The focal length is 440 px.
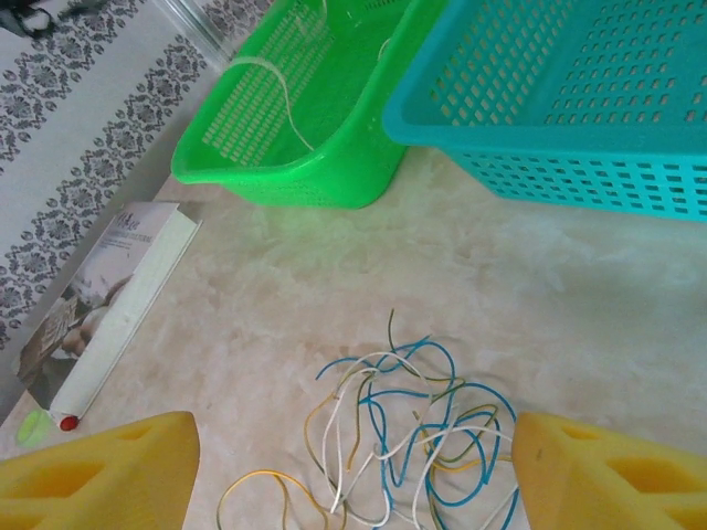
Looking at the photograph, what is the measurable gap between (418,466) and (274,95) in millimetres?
455

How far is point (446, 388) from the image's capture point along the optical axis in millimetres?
273

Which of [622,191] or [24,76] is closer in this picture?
[622,191]

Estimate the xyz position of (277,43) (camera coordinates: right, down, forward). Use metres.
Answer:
(-0.094, -0.281, 0.536)

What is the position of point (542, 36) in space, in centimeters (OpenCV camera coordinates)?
(15.2, -18.7, 34.6)

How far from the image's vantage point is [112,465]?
0.221 ft

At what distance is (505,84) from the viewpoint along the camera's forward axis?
0.326 m

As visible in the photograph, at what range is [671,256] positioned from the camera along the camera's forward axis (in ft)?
0.791

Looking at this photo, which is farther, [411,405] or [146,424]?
[411,405]

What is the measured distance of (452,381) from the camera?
271 millimetres

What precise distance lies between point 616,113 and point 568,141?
0.513ft

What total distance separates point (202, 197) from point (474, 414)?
48.6 cm

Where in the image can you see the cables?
(409, 443)

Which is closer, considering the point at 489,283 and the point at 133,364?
the point at 489,283

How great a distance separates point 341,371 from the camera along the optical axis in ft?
1.063

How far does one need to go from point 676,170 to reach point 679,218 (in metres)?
0.066

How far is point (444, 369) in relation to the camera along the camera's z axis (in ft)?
0.919

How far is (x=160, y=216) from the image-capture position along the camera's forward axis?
54.6cm
